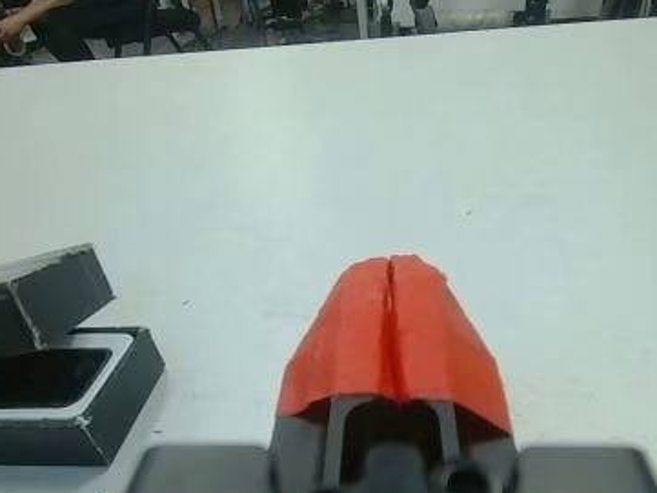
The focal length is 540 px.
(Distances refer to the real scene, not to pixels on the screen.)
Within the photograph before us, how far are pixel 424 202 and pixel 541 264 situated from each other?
0.264 feet

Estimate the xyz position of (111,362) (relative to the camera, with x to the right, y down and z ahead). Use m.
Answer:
(-0.072, 0.040, 0.188)

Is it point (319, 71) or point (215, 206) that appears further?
point (319, 71)

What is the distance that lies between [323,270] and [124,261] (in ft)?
0.35

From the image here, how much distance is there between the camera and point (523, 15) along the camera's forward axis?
9.697 feet

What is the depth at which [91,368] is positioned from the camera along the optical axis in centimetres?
18.8

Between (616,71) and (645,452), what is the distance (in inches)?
14.47

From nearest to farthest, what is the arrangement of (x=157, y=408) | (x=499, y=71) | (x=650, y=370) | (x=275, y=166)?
(x=650, y=370) < (x=157, y=408) < (x=275, y=166) < (x=499, y=71)

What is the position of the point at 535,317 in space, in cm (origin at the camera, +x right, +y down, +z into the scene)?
(7.9, 2.7, 19.9)

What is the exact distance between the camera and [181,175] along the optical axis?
376 millimetres

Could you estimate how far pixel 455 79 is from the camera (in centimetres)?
46.3

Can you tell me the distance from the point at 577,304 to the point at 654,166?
133mm

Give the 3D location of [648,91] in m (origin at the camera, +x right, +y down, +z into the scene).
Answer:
(0.225, -0.109, 0.378)

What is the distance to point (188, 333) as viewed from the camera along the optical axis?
0.23 meters

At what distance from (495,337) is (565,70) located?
1.096 ft

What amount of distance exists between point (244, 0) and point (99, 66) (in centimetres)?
321.3

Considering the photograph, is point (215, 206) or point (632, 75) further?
point (632, 75)

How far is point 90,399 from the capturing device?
17.3 cm

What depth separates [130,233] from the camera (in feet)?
1.04

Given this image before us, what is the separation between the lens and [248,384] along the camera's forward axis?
195 mm

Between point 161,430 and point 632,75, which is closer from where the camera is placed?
point 161,430

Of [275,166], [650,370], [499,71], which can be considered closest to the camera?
[650,370]

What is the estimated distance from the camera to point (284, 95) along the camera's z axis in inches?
19.45
